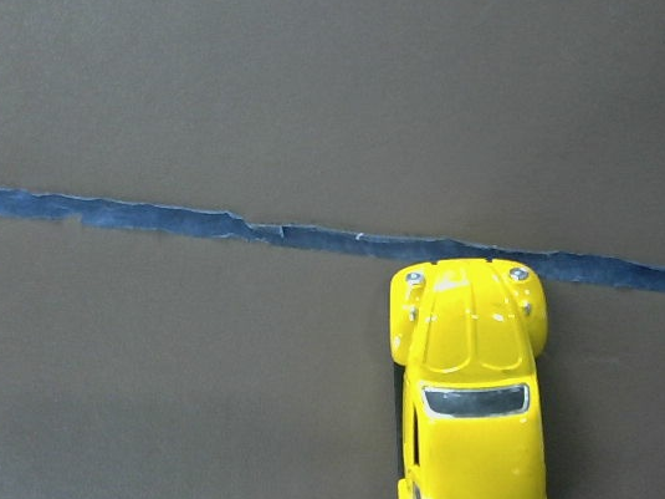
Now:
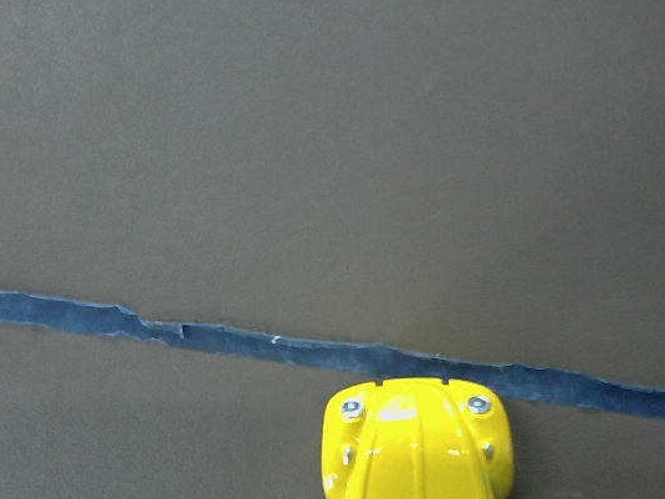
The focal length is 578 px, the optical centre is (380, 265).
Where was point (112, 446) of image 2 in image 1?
[226, 328]
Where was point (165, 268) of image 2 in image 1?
[265, 179]
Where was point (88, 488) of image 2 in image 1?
[208, 364]
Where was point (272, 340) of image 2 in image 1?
[356, 237]
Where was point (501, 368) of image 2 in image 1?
[548, 255]
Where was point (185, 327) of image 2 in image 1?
[285, 229]
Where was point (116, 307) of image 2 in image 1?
[226, 214]
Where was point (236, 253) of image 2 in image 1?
[324, 165]
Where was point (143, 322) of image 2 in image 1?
[249, 225]
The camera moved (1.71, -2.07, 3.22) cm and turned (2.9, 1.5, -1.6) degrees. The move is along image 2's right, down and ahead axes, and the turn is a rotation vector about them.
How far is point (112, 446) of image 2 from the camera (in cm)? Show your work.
In image 1: (226, 328)
Lens distortion: small
Without the rotation = (226, 328) rotated by (-2.9, -1.5, 1.6) degrees = (206, 354)
Parallax in x = 206 - 112 = 94 px
Pixels from centre = 206 - 380 = -174 px
Depth = (focal length * move right - pixels from centre * move ahead) / parallax = (578 * 1.71 - (-174) * 3.22) / 94 = (988.38 - (-560.28)) / 94 = 1548.66 / 94 = 16.5 cm
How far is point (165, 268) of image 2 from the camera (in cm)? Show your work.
In image 1: (265, 179)
Lens distortion: small
Without the rotation = (265, 179) rotated by (-2.9, -1.5, 1.6) degrees = (252, 205)
Parallax in x = 252 - 165 = 87 px
Pixels from centre = 252 - 380 = -128 px
Depth = (focal length * move right - pixels from centre * move ahead) / parallax = (578 * 1.71 - (-128) * 3.22) / 87 = (988.38 - (-412.16)) / 87 = 1400.54 / 87 = 16.1 cm
